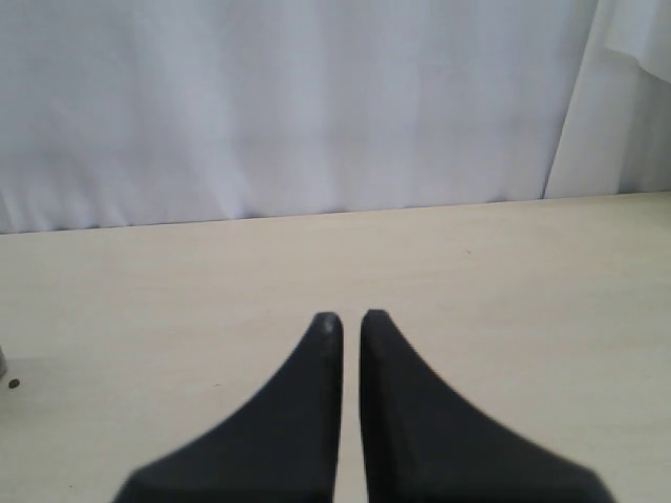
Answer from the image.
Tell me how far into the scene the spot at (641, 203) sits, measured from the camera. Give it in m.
From the viewpoint of this photo, the spot at (641, 203) is 0.695 metres away.
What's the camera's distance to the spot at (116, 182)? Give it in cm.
Relative to the camera, the spot at (116, 182) sits at a depth of 67.7 centimetres.
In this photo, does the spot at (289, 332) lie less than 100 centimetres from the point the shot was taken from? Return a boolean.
true
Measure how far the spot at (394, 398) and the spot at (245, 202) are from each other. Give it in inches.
Going straight from the spot at (394, 398) to the spot at (245, 202) covers 25.2 inches.
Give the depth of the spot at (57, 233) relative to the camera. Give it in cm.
Seen from the camera, the spot at (57, 233) lies at a depth of 70.3 centimetres.
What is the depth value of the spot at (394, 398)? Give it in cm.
Looking through the camera, the spot at (394, 398) is about 7.8 centimetres away.
